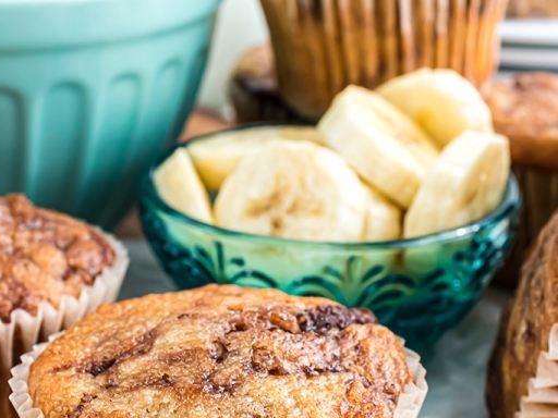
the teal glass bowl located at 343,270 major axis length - 7.7 centimetres.
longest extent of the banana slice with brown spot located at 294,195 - 3.3 centimetres.
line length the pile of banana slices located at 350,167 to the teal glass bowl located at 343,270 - 2.9 centimetres.
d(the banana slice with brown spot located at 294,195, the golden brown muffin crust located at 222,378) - 7.7 centimetres.
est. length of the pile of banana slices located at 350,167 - 8.0 centimetres.
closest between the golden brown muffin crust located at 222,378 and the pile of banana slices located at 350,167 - The golden brown muffin crust.
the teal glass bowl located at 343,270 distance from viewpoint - 34.1 centimetres.
